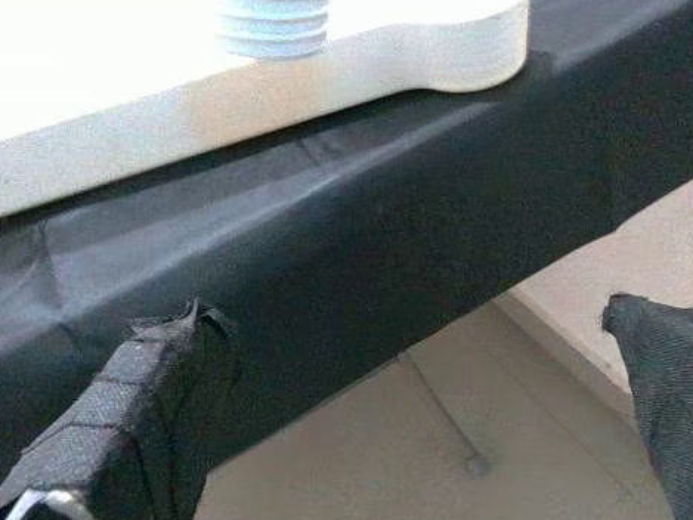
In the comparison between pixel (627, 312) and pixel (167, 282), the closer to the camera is pixel (627, 312).
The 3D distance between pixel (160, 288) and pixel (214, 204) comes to 1.4 inches.
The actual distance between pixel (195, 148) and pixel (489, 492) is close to 28.4 inches.
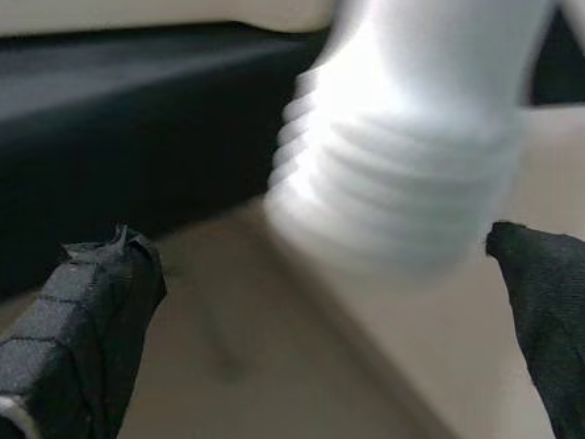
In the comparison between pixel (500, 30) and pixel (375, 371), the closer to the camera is pixel (500, 30).
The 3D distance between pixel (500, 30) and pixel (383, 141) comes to 1.2 inches.
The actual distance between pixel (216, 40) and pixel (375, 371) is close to 29.1 inches.
